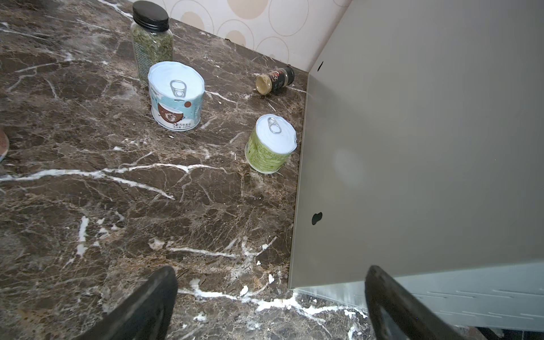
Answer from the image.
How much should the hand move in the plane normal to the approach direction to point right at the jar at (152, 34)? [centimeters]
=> Move 15.8cm left and 12.6cm up.
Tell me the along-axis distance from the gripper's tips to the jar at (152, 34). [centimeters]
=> About 25.4cm along the axis.
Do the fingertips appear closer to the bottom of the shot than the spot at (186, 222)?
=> Yes.
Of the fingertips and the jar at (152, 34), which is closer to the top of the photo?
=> The jar at (152, 34) is nearer the top of the photo than the fingertips.
